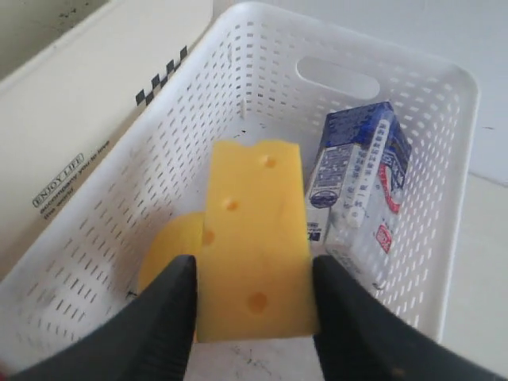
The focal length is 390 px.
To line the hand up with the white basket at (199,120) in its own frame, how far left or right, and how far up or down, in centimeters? Left: 3.2 cm / up: 2.1 cm
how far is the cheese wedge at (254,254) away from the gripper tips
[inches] 0.6 in
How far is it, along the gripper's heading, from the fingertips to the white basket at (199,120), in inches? 5.4 in
